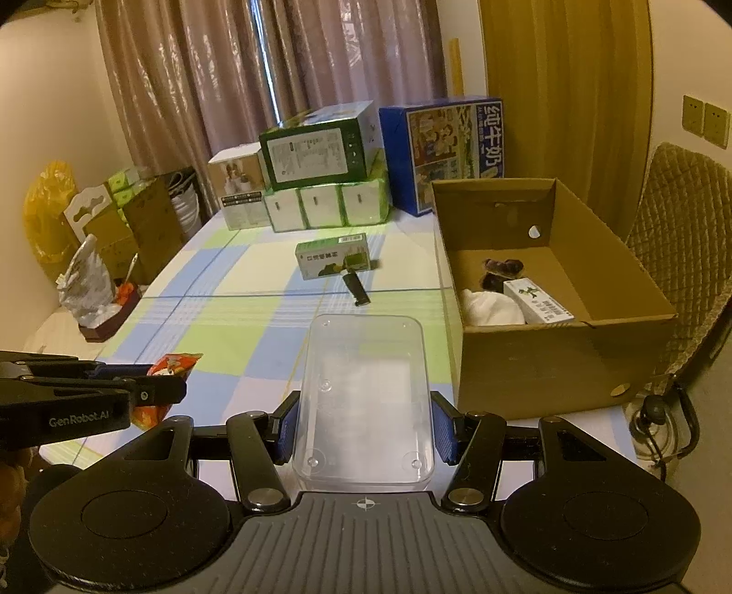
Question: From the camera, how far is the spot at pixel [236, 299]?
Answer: 569 mm

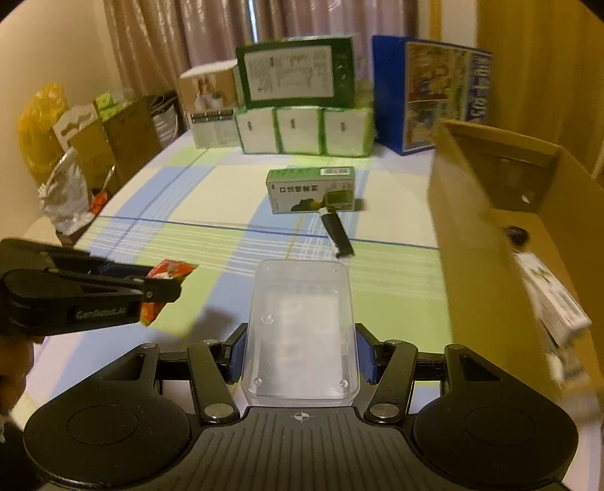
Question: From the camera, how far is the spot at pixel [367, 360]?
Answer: 102 mm

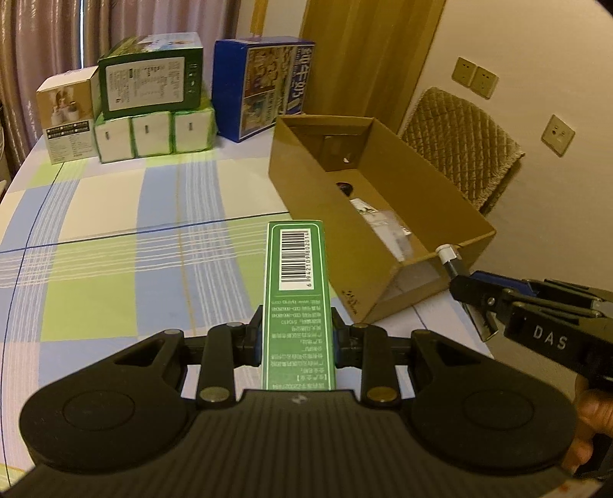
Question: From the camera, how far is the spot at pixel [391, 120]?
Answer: 1019 mm

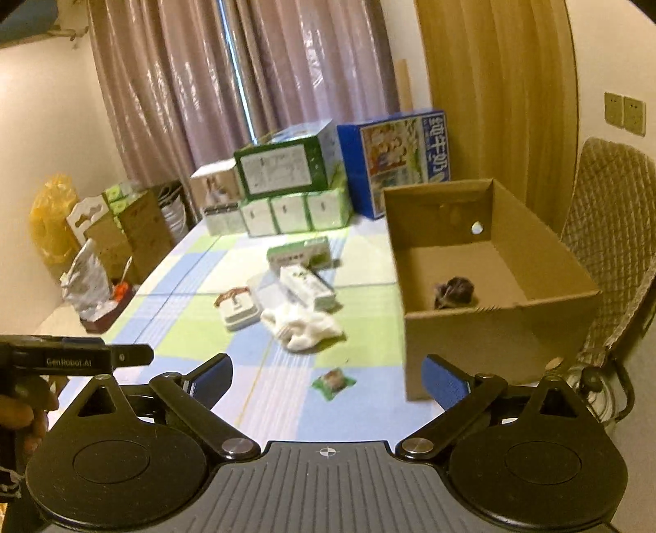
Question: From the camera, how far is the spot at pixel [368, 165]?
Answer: 640 mm

